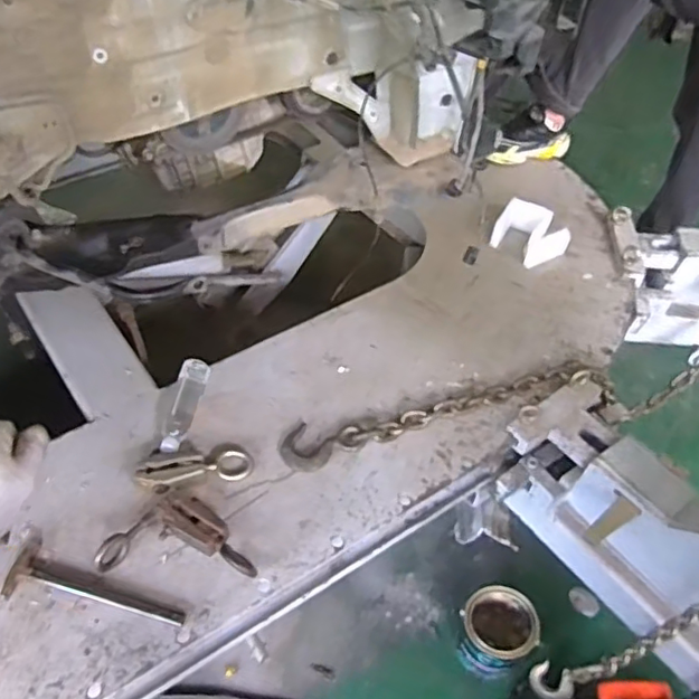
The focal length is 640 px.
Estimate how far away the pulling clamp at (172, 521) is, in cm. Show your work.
Edges: (94, 564), (258, 572)
Physical size ≈ 28.0 cm
Size in the image = √((258 − 94)² + (572 − 564)²) = 164 px
Distance from the camera = focal length × physical size ÷ size in the image = 640 × 28.0 ÷ 164 = 109.3 cm
